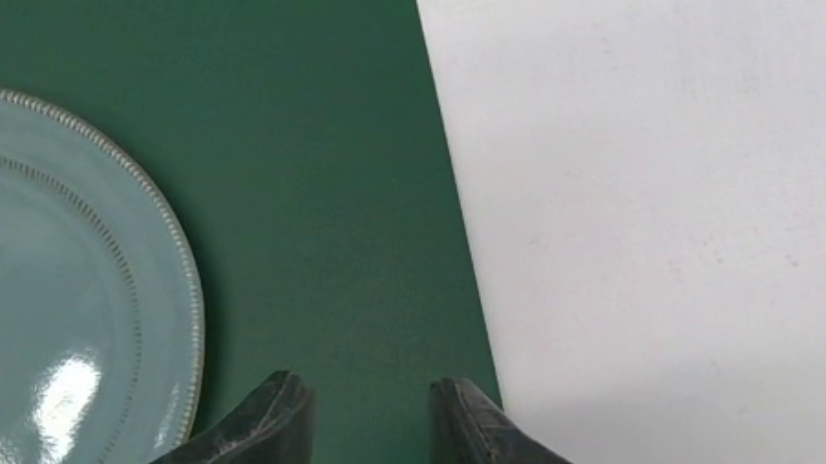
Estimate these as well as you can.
[INFO] estimated depth of the placemat at column 262, row 75: 12.7 in
[INFO] the placemat at column 262, row 75 lateral displacement: left 2.0 in
[INFO] TCP to the plate at column 2, row 298 along tool axis: 4.3 in
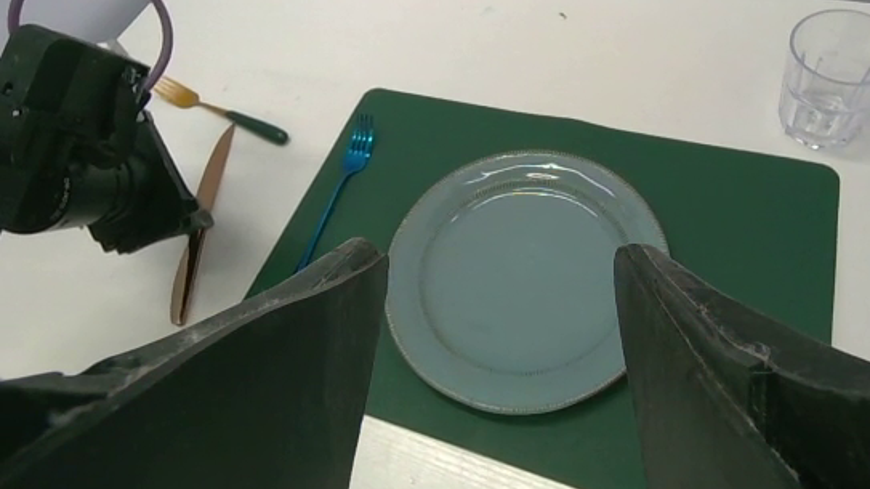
[INFO] estimated depth of the blue utensil handle at column 326, row 215: 22.1 in
[INFO] the blue utensil handle at column 326, row 215 lateral displacement: left 6.3 in
[INFO] TCP to the plate at column 500, row 279 along tool axis: 7.0 in
